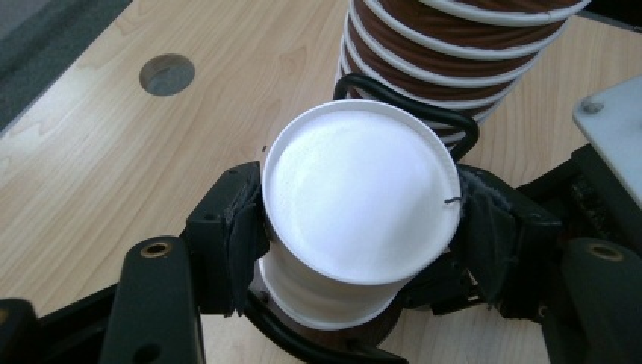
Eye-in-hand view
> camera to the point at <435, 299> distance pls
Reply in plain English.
Somewhere near 16.0 cm.
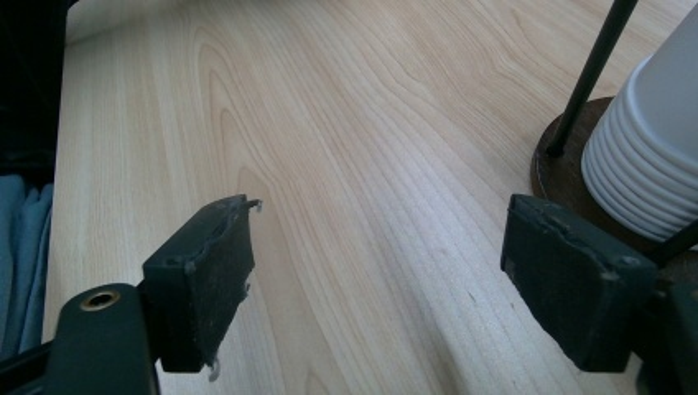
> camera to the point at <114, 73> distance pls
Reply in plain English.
Somewhere near 30.1 cm.
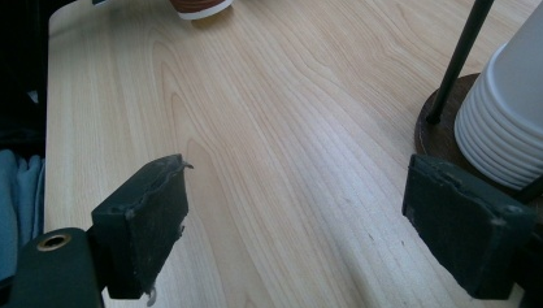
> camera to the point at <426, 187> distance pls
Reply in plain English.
Somewhere near 8.4 cm.
